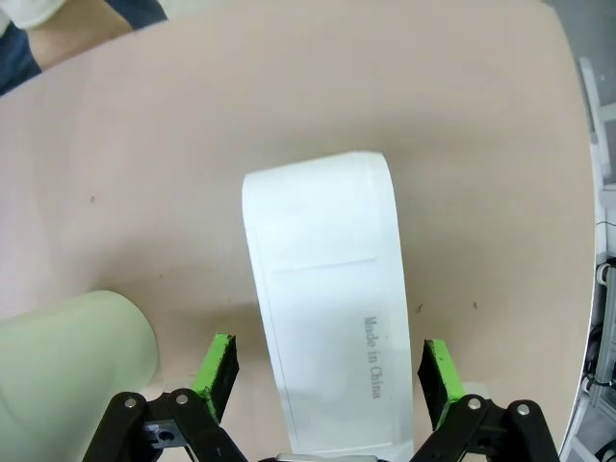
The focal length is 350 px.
How far apart, point to point, are the point at (390, 432) and the point at (67, 28) (m)? Roughly is fine. Format: JSON -> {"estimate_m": 0.31}
Give me the depth of the point at (199, 180). In m, please. Roughly is fine. Format: JSON -> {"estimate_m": 0.18}
What's the range from the camera to the point at (423, 183) (m)? Roughly is fine. Format: JSON -> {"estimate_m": 0.16}
Seen from the camera, which is farther off, the point at (67, 28) or the point at (390, 432)? Format: JSON -> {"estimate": "point at (67, 28)"}
Range to the point at (67, 325) (m)? Roughly is fine. Format: JSON -> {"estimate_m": 0.13}
What is the depth value of the point at (225, 252) (m)? Roughly is fine. Format: JSON -> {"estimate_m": 0.18}
From where this photo was taken, how far away is the point at (418, 154) (m)? Roughly is fine. Format: JSON -> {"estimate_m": 0.16}
